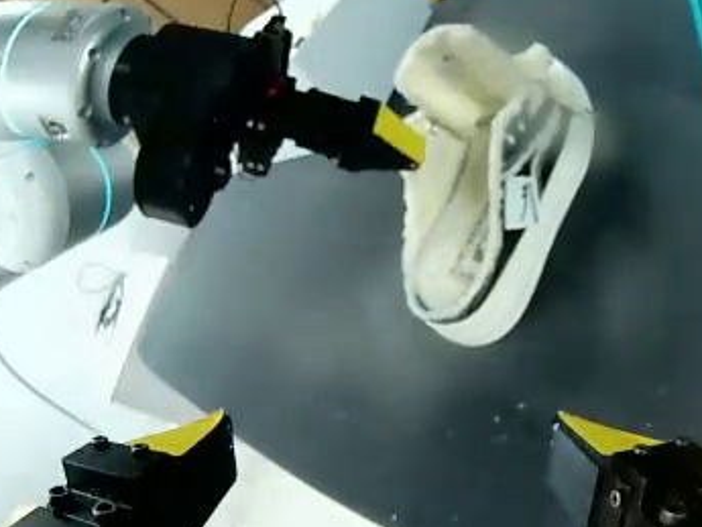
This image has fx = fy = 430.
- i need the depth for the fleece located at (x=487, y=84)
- Roughly 281 mm from the viewpoint.
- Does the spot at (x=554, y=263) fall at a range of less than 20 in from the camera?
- Yes.
